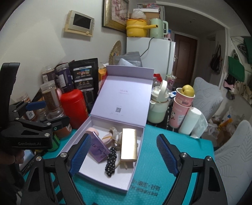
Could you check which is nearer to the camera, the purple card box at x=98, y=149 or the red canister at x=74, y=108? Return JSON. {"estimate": "purple card box"}
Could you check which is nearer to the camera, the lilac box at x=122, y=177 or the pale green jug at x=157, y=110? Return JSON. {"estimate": "lilac box"}
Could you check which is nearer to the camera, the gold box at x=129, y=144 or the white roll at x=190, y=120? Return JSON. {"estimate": "gold box"}
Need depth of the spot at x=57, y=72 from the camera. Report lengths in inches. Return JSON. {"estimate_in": 12.7}
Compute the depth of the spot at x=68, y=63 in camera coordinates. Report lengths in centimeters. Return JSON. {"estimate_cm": 35.9}
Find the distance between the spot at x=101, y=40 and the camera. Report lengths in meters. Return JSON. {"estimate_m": 0.641}
